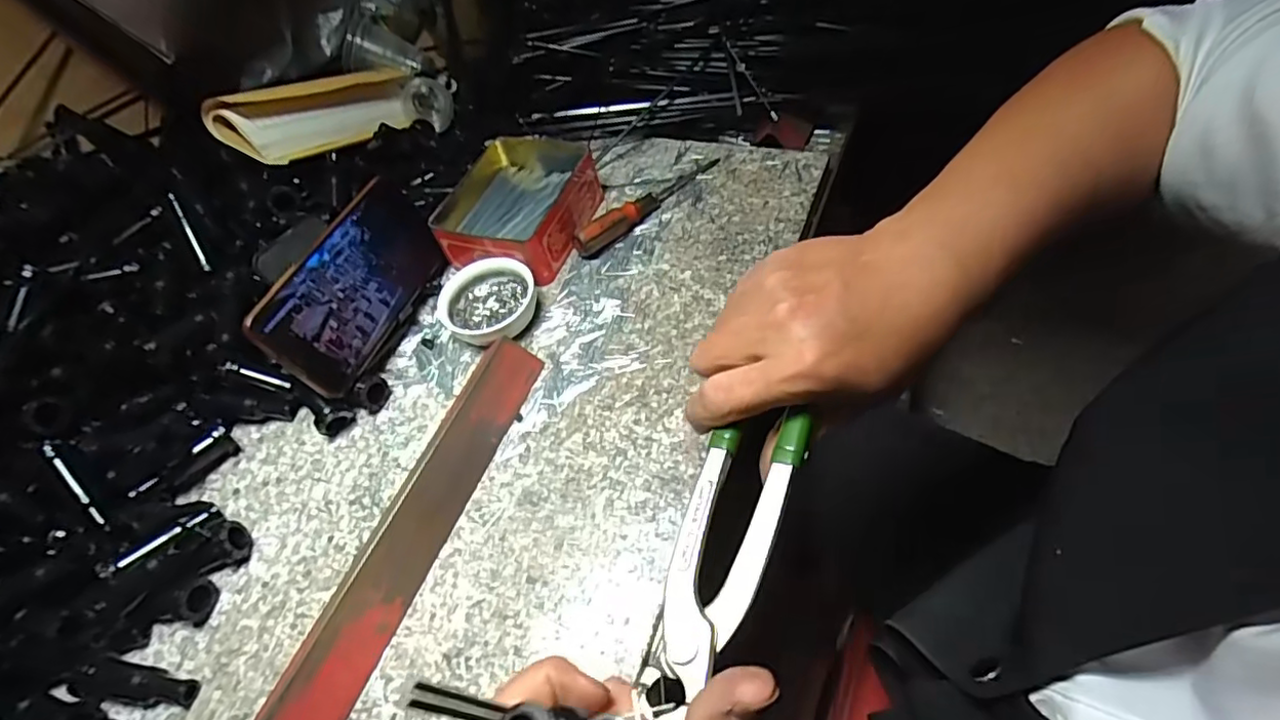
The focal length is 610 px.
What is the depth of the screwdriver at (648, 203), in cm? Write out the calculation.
Edges: (581, 256), (717, 158)
True span parallel to the image plane: about 13.9 cm
Apparent span = sqrt((717 - 581)^2 + (256 - 158)^2) = 168 px
Depth = focal length * true span / apparent span = 610 * 13.9 / 168 = 50.5 cm
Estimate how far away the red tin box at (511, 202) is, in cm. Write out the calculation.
Edges: (431, 215), (594, 215)
True span parallel to the image plane: about 13.5 cm
Apparent span = 594 - 431 = 163 px
Depth = focal length * true span / apparent span = 610 * 13.5 / 163 = 50.5 cm
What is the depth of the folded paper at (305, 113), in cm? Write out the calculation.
Edges: (201, 114), (412, 76)
True span parallel to the image plane: about 20.3 cm
Apparent span = sqrt((412 - 201)^2 + (114 - 76)^2) = 214 px
Depth = focal length * true span / apparent span = 610 * 20.3 / 214 = 57.9 cm
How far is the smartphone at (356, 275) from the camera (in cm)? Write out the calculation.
Edges: (423, 216), (284, 369)
True span parallel to the image plane: about 15.2 cm
Apparent span = sqrt((423 - 284)^2 + (369 - 216)^2) = 207 px
Depth = focal length * true span / apparent span = 610 * 15.2 / 207 = 44.8 cm
